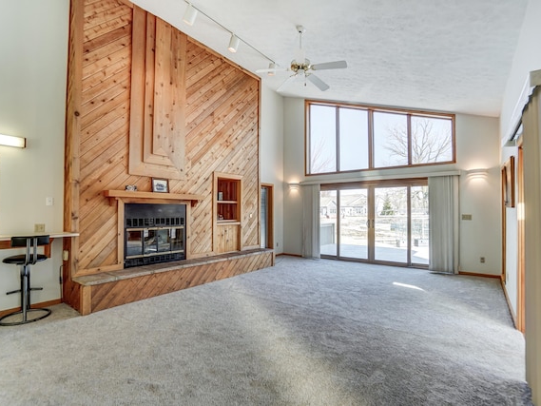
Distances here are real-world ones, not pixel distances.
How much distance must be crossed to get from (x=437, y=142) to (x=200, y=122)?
5085mm

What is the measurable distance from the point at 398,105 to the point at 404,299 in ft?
13.7

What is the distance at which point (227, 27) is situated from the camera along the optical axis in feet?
15.7

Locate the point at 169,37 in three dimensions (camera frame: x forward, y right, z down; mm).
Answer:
(5215, -1787, -2942)

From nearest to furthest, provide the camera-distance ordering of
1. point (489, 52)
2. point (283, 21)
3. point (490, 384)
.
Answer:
1. point (490, 384)
2. point (489, 52)
3. point (283, 21)

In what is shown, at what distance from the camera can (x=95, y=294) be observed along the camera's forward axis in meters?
3.77

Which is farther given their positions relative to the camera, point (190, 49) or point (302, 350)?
point (190, 49)

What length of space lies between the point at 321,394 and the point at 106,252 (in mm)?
3704

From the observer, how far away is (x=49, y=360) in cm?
255

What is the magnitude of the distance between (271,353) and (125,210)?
10.6 feet

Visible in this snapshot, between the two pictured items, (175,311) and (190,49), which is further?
(190,49)

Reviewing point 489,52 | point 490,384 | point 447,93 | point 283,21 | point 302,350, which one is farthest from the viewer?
point 447,93

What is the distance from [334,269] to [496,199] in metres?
3.44

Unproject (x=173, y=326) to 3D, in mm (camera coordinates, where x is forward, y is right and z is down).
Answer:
(3297, -1087, 1390)

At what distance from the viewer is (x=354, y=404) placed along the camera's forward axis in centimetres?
195

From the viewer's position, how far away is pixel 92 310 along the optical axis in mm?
3741

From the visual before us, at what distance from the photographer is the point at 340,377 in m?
2.27

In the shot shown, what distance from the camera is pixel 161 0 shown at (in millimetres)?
4502

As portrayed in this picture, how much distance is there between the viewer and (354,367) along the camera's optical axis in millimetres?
2403

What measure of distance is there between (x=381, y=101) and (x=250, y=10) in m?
3.52

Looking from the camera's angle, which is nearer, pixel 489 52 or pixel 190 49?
pixel 489 52

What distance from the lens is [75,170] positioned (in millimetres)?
4079

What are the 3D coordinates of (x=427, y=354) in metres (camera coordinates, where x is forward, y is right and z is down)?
(2.62, 1.43, 1.38)
